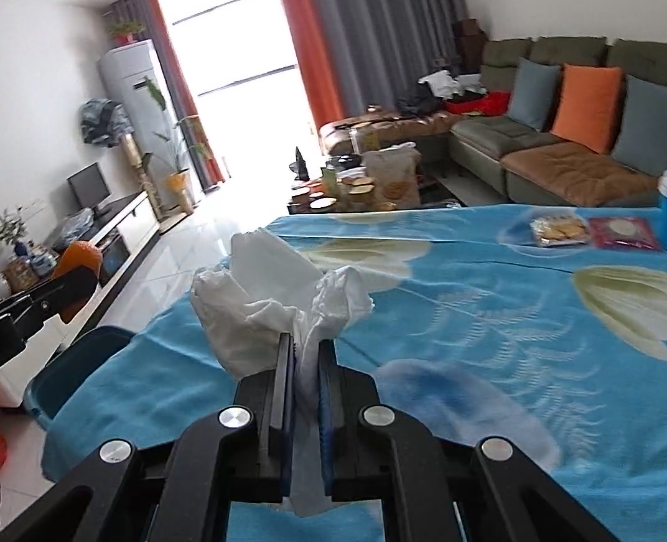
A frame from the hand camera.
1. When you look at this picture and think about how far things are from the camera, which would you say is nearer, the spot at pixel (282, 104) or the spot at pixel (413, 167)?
the spot at pixel (413, 167)
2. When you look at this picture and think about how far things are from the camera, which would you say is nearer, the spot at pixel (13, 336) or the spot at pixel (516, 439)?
the spot at pixel (13, 336)
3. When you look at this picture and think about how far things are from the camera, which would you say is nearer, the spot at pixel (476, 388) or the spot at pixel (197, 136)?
the spot at pixel (476, 388)
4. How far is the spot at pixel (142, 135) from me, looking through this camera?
about 10.2ft
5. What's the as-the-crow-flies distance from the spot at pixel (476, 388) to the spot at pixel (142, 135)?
about 12.1ft
